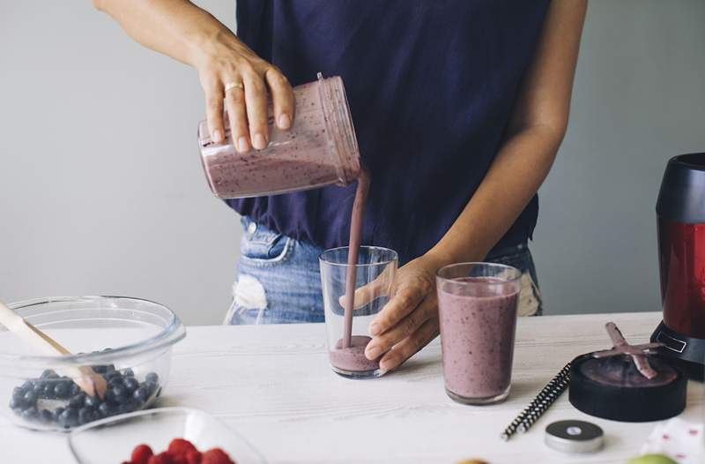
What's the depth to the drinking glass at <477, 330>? 116.2 cm
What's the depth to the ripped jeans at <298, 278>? 150.9 cm
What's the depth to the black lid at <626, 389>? 114.1 cm
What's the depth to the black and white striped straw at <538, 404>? 116.9 cm
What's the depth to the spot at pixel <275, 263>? 151.8 cm
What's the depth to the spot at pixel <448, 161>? 150.2 cm
